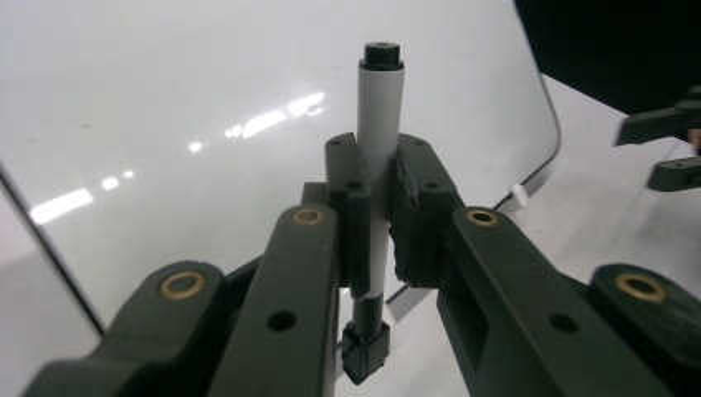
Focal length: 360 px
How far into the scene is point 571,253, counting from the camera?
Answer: It's roughly 30.9 cm from the lens.
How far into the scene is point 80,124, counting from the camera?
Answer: It's roughly 15.0 cm from the lens.
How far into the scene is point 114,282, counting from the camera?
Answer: It's roughly 15.1 cm from the lens.
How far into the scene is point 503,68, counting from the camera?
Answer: It's roughly 31.9 cm from the lens.
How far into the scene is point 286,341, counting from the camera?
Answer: It's roughly 5.0 cm from the lens.
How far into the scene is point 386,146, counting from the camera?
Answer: It's roughly 10.2 cm from the lens.
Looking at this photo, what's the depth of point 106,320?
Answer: Maybe 14.7 cm.
